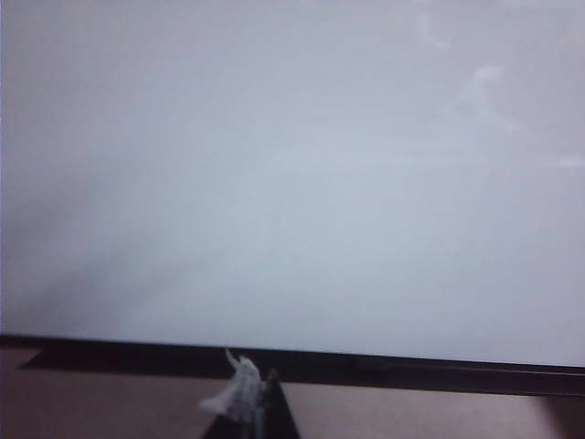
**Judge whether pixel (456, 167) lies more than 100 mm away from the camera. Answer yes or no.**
Yes

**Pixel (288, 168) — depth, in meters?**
Around 0.337 m

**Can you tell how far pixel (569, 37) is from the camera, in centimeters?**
Around 29.8 cm

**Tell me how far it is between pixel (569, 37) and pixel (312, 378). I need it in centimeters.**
Around 33.9 cm

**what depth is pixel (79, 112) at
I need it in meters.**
Around 0.321 m

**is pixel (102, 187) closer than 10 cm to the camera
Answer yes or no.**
No

